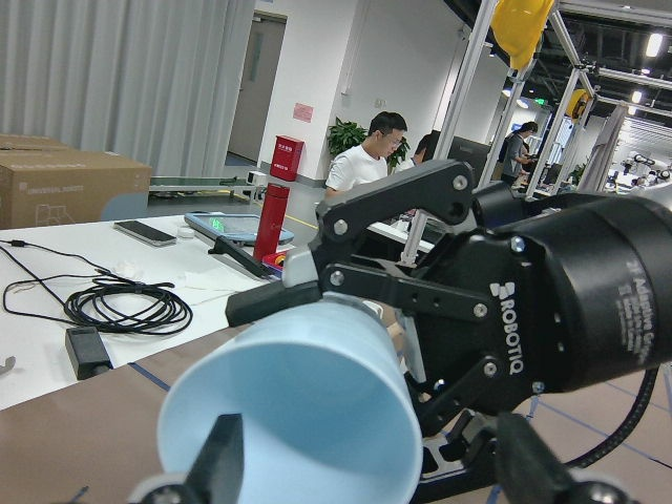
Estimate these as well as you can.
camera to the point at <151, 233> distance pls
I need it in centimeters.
Somewhere near 132.7 centimeters.
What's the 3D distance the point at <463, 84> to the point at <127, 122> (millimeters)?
I get 3291 millimeters.
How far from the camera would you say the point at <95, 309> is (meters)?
The point at <95, 309> sits about 0.902 meters away.
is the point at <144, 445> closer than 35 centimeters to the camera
no
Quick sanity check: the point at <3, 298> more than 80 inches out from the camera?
no
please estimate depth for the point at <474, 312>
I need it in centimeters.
18.9 centimeters from the camera.
